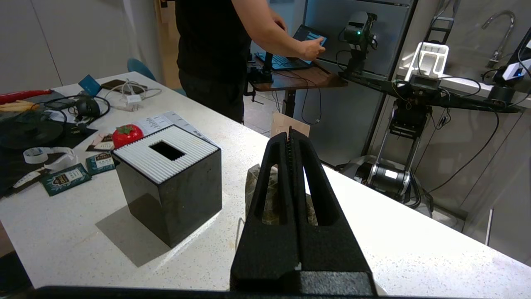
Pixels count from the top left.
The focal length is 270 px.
Please work out how wide the black cube box at (168, 164) is.
Options: 12cm | 4cm | 20cm | 7cm
20cm
Pick the nearer of the laptop at (307, 33) and the black cube box at (168, 164).
Options: the laptop | the black cube box
the black cube box
